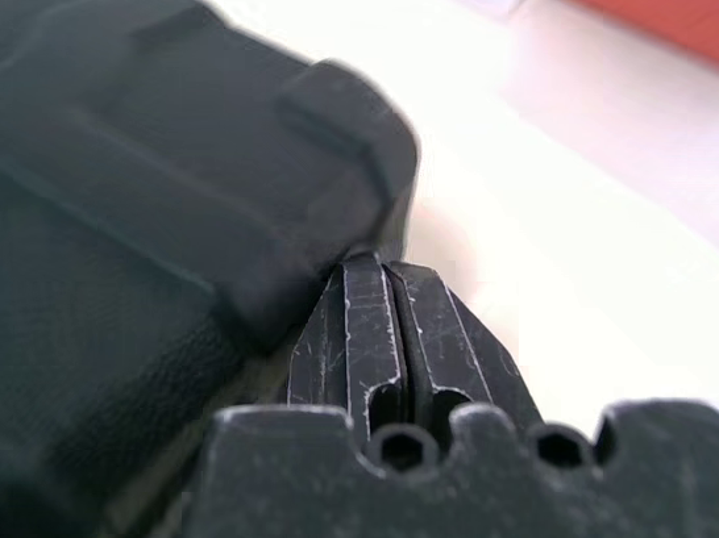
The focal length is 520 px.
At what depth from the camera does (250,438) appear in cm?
4.4

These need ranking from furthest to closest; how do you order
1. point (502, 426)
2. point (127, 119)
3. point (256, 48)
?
point (256, 48) > point (127, 119) > point (502, 426)

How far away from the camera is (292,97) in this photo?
0.350 ft

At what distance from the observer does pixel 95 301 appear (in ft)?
0.23

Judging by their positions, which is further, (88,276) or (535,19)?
(535,19)

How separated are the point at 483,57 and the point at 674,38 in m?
0.09

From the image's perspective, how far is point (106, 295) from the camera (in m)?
0.07

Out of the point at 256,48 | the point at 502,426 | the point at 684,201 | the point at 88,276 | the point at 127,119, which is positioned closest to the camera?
the point at 502,426

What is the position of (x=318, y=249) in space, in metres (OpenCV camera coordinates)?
(-0.007, -0.003, 0.085)

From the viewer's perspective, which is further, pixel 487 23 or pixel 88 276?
pixel 487 23

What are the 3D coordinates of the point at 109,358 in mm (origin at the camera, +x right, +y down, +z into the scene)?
(-32, 12, 67)

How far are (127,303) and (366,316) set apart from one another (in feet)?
0.11

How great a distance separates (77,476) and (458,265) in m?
0.13

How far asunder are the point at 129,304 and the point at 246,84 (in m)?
0.06

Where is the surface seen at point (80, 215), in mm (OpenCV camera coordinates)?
(-41, -8, 75)

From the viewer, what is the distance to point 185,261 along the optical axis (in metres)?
0.07

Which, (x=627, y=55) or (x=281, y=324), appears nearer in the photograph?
(x=281, y=324)

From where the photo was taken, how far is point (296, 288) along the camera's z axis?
8.0 cm

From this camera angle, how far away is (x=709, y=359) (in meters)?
0.17

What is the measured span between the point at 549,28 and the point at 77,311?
0.26 metres

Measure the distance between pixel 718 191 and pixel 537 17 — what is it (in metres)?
0.12

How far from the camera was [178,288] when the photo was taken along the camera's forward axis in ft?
0.24

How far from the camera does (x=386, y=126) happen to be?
0.11 metres
